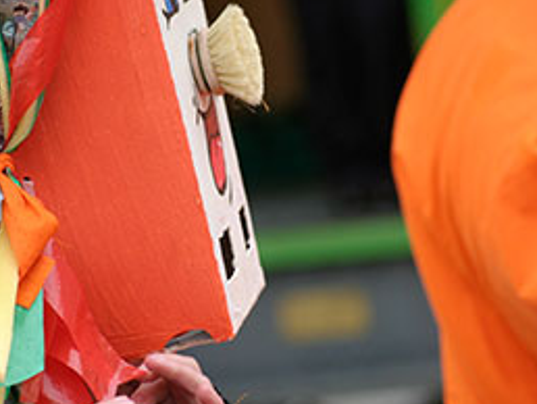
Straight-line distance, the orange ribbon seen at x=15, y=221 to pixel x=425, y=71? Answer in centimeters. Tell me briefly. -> The straight-line distance between the orange ribbon seen at x=15, y=221 and pixel x=425, y=71 is 34.2 cm.
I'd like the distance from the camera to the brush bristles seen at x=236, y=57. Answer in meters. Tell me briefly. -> The brush bristles seen at x=236, y=57 appears at a camera distance of 1.999 m.
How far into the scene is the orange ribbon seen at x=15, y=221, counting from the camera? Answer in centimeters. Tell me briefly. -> The orange ribbon seen at x=15, y=221 sits 191.3 cm from the camera.
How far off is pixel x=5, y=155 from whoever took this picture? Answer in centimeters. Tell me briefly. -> The camera sees pixel x=5, y=155 at a depth of 195.5 cm.
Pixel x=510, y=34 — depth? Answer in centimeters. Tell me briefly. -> The distance from the camera to pixel x=510, y=34 is 185.4 cm.
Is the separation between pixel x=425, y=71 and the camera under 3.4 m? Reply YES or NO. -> YES
